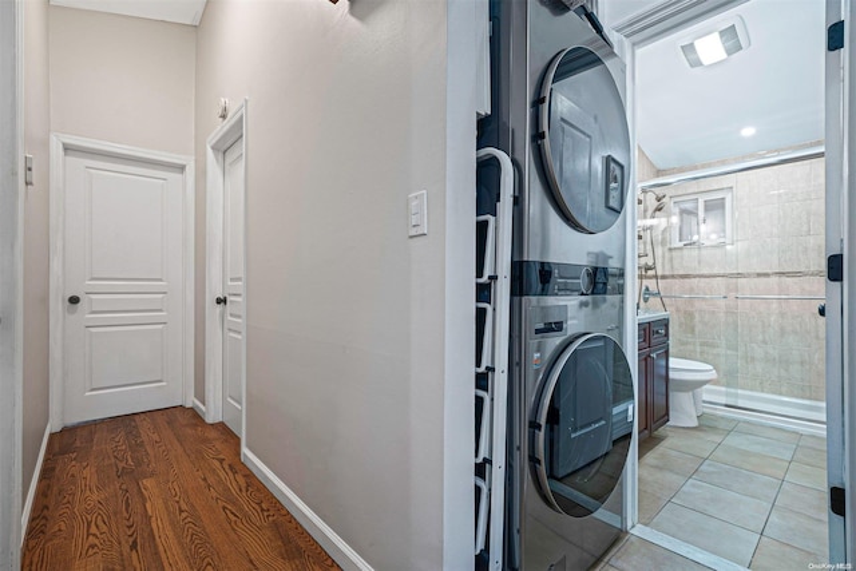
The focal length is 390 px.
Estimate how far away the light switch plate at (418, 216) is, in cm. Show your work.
Endpoints: (417, 191), (418, 236)
Physical size ≈ 12.4 cm
Size in pixels = √((418 - 417)² + (236 - 191)²) = 45 px
Distance = focal length · physical size / size in pixels = 390 · 12.4 / 45 = 107.5 cm
